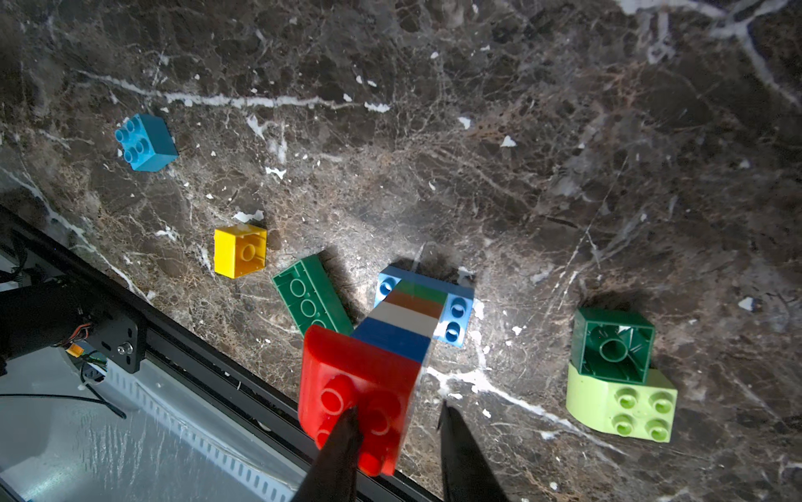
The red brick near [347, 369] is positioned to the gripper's left.
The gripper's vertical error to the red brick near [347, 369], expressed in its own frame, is 1.4 centimeters up.
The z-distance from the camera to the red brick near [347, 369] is 9.5 centimeters.
